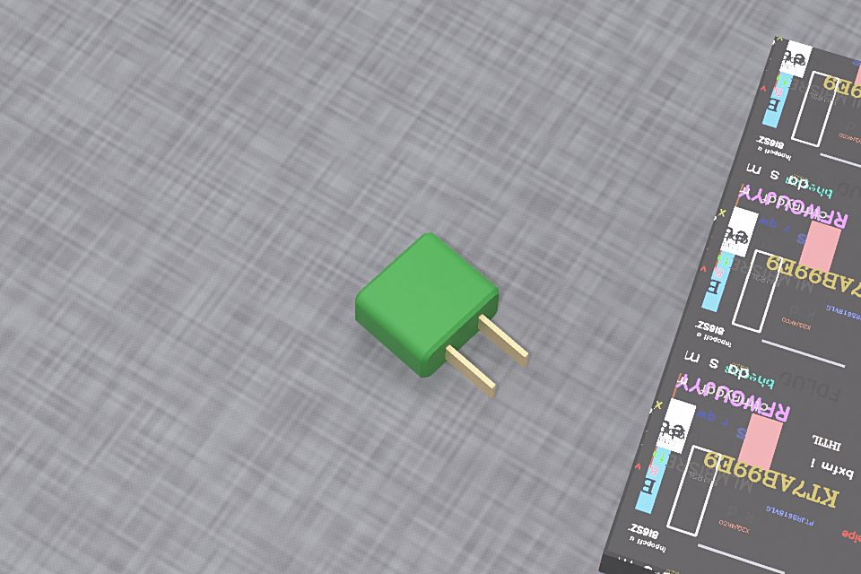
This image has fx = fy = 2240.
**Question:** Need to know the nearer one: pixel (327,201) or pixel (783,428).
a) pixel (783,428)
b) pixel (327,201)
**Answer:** a

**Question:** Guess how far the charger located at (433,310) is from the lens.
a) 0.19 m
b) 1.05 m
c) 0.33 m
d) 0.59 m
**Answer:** d

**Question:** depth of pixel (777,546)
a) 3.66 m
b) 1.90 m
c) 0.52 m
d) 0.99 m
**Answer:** c

